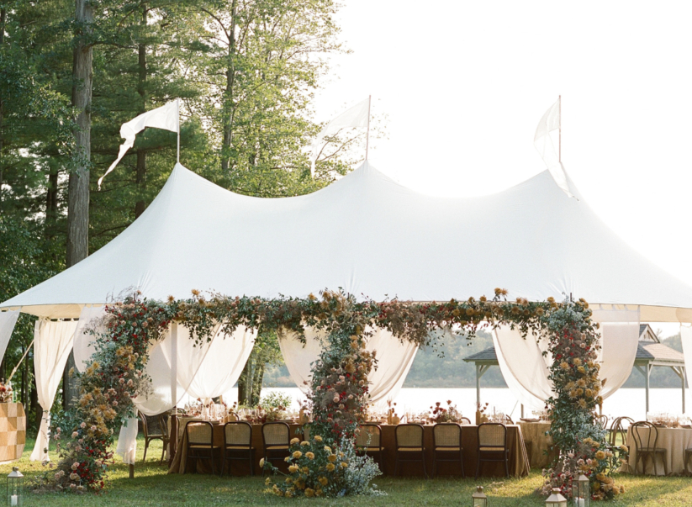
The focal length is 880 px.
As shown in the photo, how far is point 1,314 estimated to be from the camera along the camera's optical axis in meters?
11.9

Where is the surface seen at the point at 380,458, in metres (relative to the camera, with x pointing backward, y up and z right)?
(-11.34, -2.67, 0.45)

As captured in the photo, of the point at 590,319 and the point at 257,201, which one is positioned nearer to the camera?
the point at 590,319

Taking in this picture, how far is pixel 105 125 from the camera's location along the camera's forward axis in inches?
791

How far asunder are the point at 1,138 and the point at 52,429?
10.3 metres

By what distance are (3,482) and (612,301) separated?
24.4ft

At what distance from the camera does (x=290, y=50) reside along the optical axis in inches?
905

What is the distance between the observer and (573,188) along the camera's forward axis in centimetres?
1155

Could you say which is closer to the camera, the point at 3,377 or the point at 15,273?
the point at 15,273

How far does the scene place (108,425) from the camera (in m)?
9.94

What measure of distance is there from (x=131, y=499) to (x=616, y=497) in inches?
201

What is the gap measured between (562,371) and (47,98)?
1066cm

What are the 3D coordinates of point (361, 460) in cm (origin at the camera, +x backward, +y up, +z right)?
(-952, -226, 16)

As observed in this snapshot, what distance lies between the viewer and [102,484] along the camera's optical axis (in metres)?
9.77

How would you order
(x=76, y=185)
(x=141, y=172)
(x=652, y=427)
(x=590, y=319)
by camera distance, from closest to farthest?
(x=590, y=319)
(x=652, y=427)
(x=76, y=185)
(x=141, y=172)

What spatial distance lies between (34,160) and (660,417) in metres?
14.2

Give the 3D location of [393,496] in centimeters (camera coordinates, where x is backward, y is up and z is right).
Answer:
(-932, -260, 51)

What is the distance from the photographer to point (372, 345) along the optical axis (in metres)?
13.0

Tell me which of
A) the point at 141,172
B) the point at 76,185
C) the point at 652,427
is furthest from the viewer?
the point at 141,172

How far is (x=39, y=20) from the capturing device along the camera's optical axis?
20.0 meters

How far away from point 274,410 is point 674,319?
18.6ft

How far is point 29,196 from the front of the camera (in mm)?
20980

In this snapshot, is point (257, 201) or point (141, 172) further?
point (141, 172)
